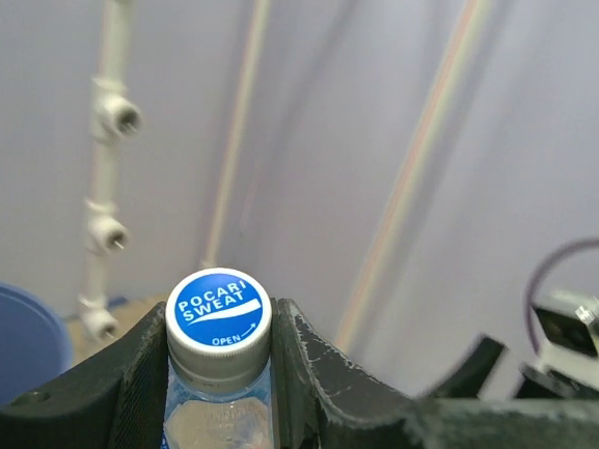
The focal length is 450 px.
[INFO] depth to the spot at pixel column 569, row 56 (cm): 65
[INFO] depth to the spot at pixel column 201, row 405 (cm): 12
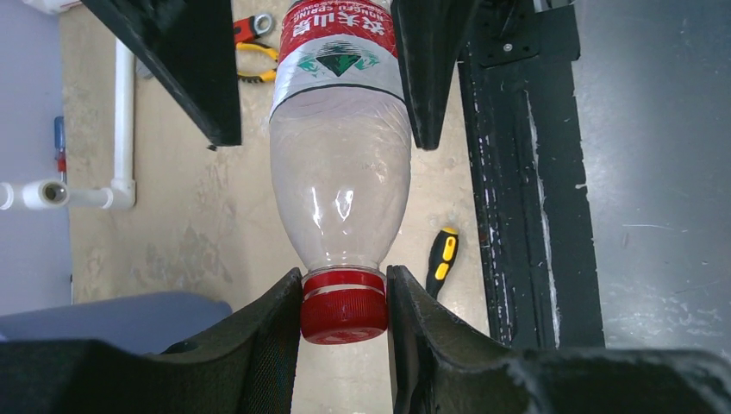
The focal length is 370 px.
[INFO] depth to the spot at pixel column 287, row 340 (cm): 10
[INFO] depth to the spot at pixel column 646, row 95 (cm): 40
